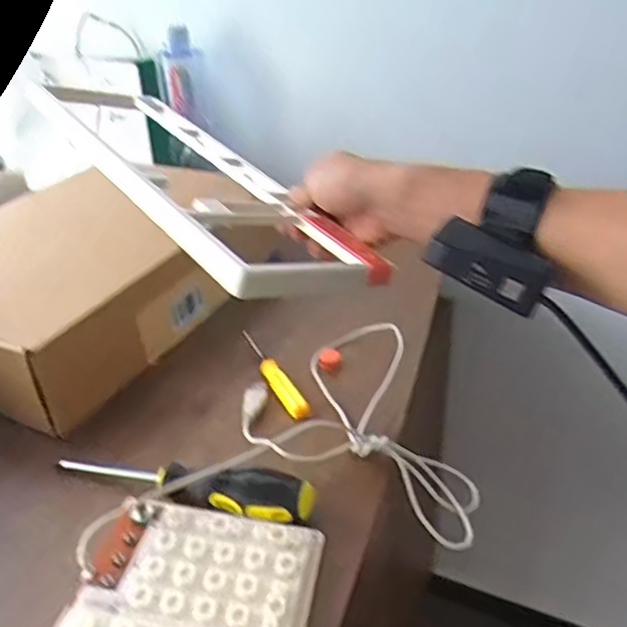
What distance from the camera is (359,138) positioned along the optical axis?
0.834m

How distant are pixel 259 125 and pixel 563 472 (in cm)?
60.4

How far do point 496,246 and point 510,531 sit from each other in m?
0.511

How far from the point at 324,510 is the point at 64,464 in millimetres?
198

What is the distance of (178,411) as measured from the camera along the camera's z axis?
54.1 cm

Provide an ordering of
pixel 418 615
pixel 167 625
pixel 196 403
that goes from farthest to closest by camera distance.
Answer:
1. pixel 418 615
2. pixel 196 403
3. pixel 167 625

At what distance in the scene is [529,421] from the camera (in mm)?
628

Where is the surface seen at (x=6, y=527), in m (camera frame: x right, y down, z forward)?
(-0.212, 0.147, 0.444)

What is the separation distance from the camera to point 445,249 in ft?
1.215

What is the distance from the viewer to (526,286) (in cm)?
35.8

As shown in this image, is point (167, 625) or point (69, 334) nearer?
point (167, 625)

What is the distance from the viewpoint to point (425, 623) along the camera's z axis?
1.145 m

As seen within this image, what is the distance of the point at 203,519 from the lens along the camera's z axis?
41.2 cm

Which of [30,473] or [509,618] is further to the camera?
[509,618]

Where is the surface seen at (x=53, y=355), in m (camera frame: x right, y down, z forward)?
(-0.198, 0.032, 0.491)

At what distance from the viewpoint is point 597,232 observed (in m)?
0.358

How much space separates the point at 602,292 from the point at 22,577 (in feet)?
1.324

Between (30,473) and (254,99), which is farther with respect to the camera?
(254,99)

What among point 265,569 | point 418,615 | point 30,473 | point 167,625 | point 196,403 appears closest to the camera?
point 167,625

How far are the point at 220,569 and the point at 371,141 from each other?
59.0cm

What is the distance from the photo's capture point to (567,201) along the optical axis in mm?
378

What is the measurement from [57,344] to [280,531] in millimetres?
227

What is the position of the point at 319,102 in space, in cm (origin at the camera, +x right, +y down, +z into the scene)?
(0.7, -26.7, 81.6)
